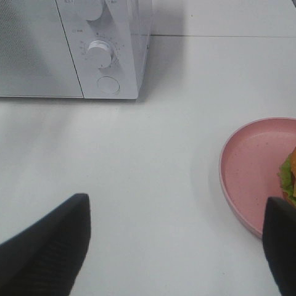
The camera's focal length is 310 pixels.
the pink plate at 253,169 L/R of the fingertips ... Right.
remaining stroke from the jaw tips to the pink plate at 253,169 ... 28.0 centimeters.
